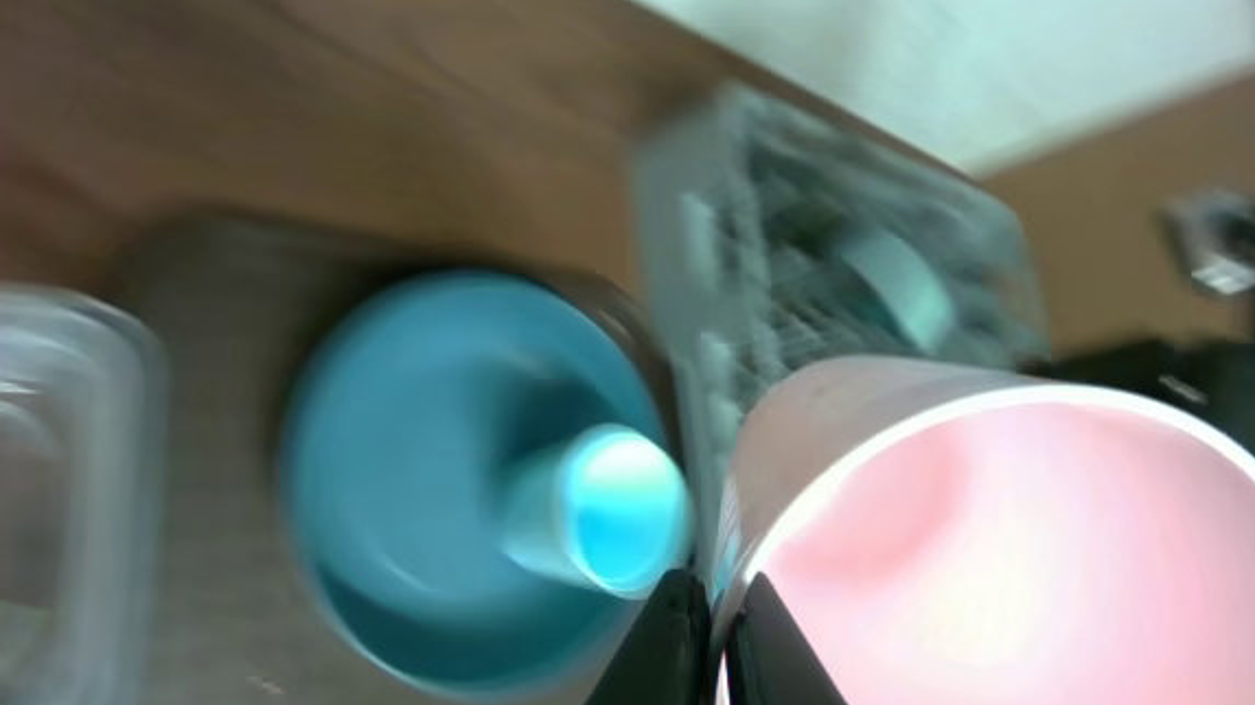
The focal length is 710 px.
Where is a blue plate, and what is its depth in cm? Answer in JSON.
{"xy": [465, 373], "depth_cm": 39.9}
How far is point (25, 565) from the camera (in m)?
0.231
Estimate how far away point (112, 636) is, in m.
0.204
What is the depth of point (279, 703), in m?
0.306
